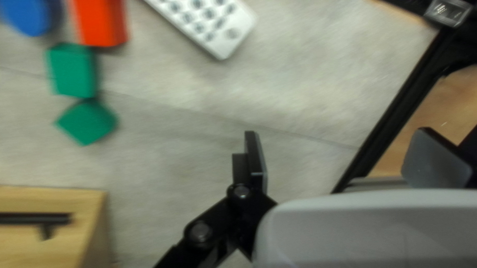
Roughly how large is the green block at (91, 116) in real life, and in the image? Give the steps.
Physical span ≈ 4.3 cm
Edges: (73, 138), (101, 105)
Span in the image = sqrt((101 - 73)^2 + (138 - 105)^2) = 43 px
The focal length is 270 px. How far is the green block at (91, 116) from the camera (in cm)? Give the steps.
Distance = focal length * physical span / span in the image = 270 * 4.3 / 43 = 27.0 cm
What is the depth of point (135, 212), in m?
0.376
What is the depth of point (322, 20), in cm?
25.7
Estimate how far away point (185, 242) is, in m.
0.097
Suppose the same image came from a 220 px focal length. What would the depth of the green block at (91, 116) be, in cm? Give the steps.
Distance = focal length * physical span / span in the image = 220 * 4.3 / 43 = 22.0 cm
